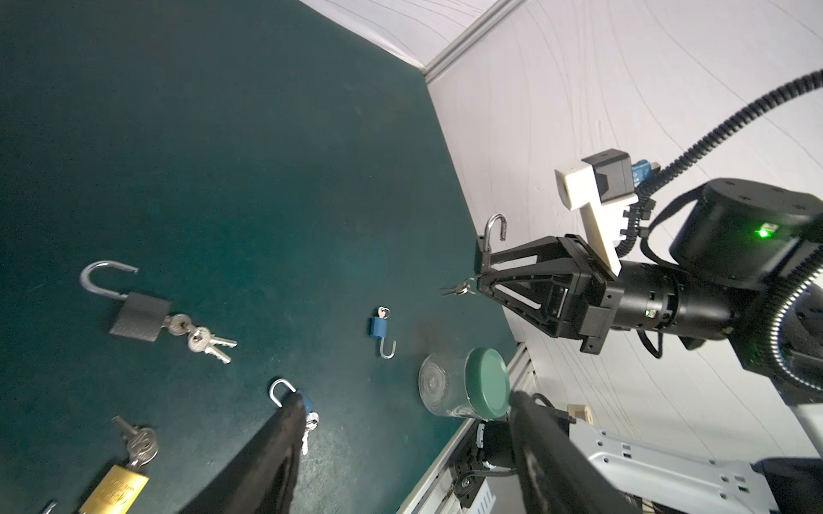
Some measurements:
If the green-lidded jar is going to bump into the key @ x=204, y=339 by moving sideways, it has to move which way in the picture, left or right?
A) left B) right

A) left

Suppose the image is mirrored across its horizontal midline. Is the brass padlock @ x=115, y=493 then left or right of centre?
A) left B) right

A) left

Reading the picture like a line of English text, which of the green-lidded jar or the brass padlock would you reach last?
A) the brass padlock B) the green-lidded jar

B) the green-lidded jar

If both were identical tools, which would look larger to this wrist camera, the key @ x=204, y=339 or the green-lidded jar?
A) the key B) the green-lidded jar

A) the key

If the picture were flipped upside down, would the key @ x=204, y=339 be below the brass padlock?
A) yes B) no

A) yes

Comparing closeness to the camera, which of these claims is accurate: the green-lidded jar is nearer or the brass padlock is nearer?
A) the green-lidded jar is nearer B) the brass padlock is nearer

B) the brass padlock is nearer

